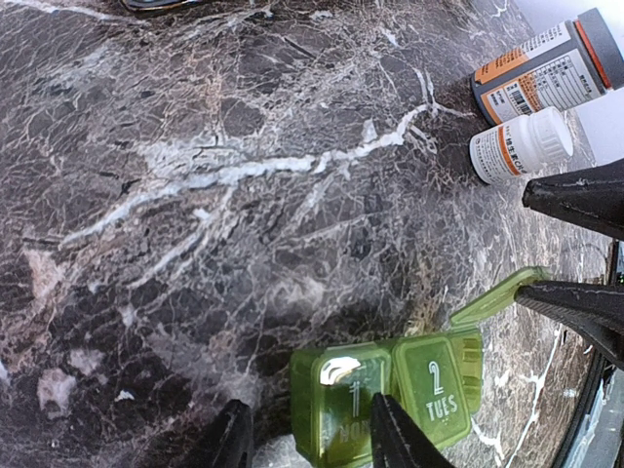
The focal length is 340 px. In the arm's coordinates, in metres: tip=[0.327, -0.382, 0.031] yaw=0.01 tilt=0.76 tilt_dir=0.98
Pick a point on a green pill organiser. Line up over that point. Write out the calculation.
Green pill organiser: at (432, 372)
Spot straight below the gripper: (311, 412)
Offset right in the image ≈ 0.040 m
Offset up in the image ≈ 0.009 m
Image right, in the arm's axes = (cos(yaw), sin(yaw)) = (cos(0.01), sin(0.01)) = (1.000, 0.010)
Image up, in the arm's axes = (-sin(yaw), cos(yaw)) = (-0.010, 1.000)
Move = offset right × image right + offset up × image up = 0.040 × (1.000, 0.010) + 0.009 × (-0.010, 1.000) = (0.040, 0.009) m
New position = tip + move = (0.327, -0.382) + (0.040, 0.009) = (0.367, -0.373) m
Length of the move = √(0.040² + 0.009²) = 0.041 m
Lined up before the move (within 0.02 m)? 0.041 ≥ 0.02, so no
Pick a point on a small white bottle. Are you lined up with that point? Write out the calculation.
Small white bottle: at (517, 148)
Spot straight below the gripper: (311, 412)
Offset right in the image ≈ 0.118 m
Offset up in the image ≈ 0.108 m
Image right, in the arm's axes = (cos(yaw), sin(yaw)) = (cos(0.01), sin(0.01)) = (1.000, 0.010)
Image up, in the arm's axes = (-sin(yaw), cos(yaw)) = (-0.010, 1.000)
Move = offset right × image right + offset up × image up = 0.118 × (1.000, 0.010) + 0.108 × (-0.010, 1.000) = (0.117, 0.109) m
New position = tip + move = (0.327, -0.382) + (0.117, 0.109) = (0.444, -0.273) m
Length of the move = √(0.117² + 0.109²) = 0.160 m
Lined up (within 0.02 m)? 0.160 ≥ 0.02, so no
